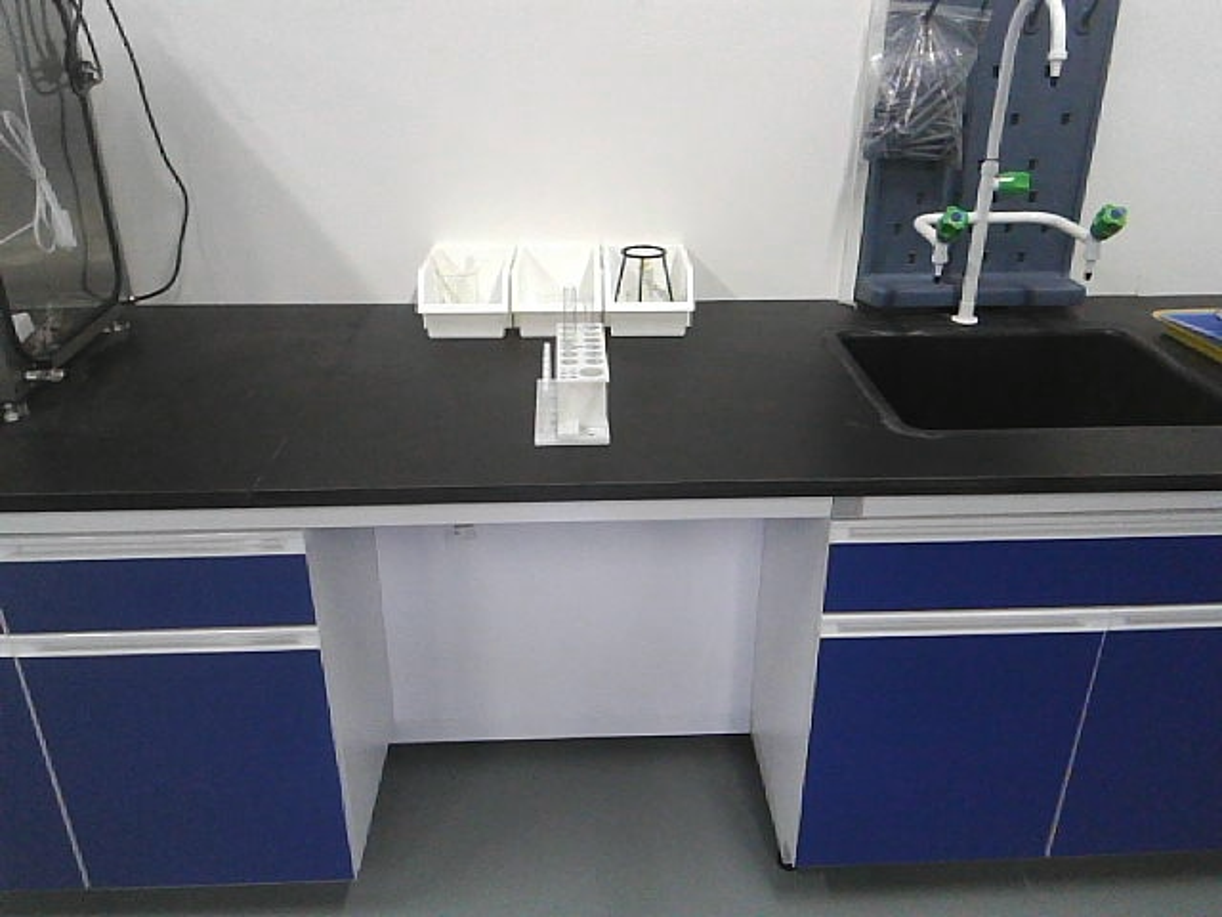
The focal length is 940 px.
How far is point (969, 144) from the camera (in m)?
1.70
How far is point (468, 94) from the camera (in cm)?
165.1
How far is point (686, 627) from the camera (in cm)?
167.7
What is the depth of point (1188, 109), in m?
1.64
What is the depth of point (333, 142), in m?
1.69
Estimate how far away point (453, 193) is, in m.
1.72
